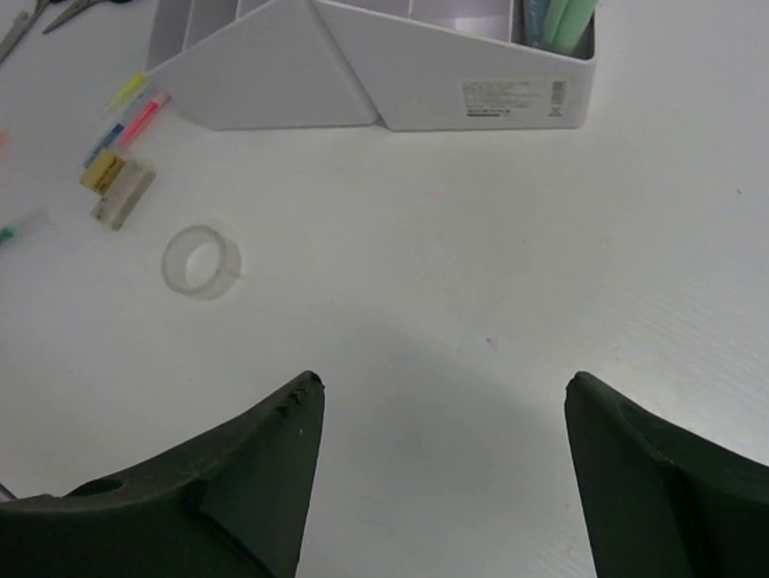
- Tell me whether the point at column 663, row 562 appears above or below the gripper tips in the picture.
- The point at column 663, row 562 appears below the gripper tips in the picture.
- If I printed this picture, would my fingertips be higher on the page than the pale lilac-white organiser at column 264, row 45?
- No.
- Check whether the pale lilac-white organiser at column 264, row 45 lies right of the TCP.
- no
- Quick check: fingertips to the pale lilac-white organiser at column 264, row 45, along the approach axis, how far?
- Something like 235mm.
